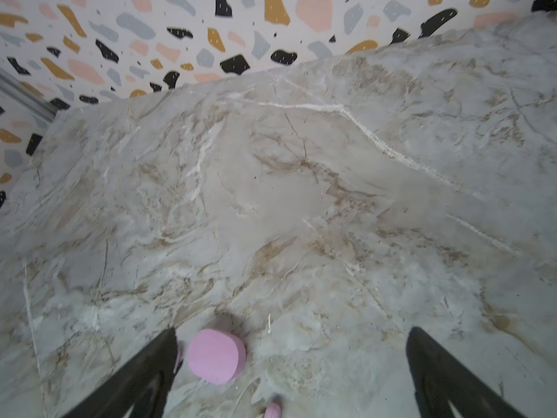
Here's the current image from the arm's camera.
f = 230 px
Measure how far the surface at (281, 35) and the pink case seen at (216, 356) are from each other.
0.451 m.
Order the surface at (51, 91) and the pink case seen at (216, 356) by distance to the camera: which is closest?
The pink case seen at (216, 356).
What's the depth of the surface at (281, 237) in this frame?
0.293 m.
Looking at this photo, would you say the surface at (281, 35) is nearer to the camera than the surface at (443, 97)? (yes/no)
No.
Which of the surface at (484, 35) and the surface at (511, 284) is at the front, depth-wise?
The surface at (511, 284).
